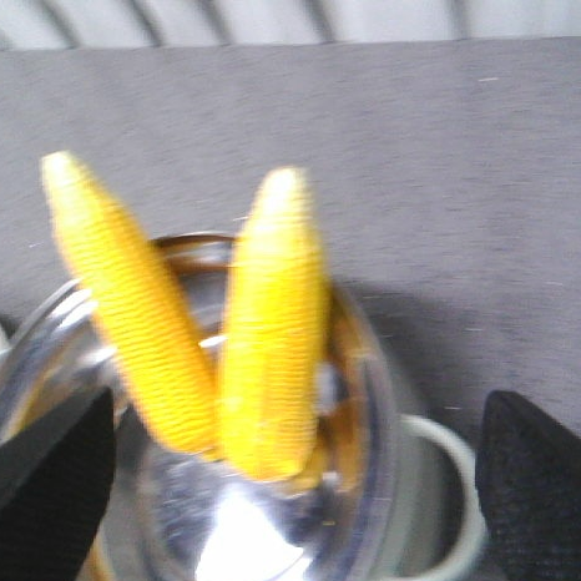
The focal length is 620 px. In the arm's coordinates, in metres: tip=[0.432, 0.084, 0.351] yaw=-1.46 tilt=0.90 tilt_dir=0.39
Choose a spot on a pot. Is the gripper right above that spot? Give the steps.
Pot: at (191, 529)
Spot straight below the gripper: (450, 556)
Error right in the picture ≈ -0.158 m
Error up in the picture ≈ 0.018 m
Picture right, in the arm's axes = (cos(yaw), sin(yaw)) = (cos(-1.46), sin(-1.46)) = (0.111, -0.994)
Picture up, in the arm's axes = (-sin(yaw), cos(yaw)) = (0.994, 0.111)
Move = error right * picture right + error up * picture up = -0.158 * (0.111, -0.994) + 0.018 * (0.994, 0.111) = (0.000, 0.159) m
Target = tip + move = (0.432, 0.084) + (0.000, 0.159) = (0.432, 0.243) m
Distance to move = sqrt(0.000^2 + 0.159^2) = 0.159 m
Lined up (within 0.02 m)? 0.159 >= 0.02, so no
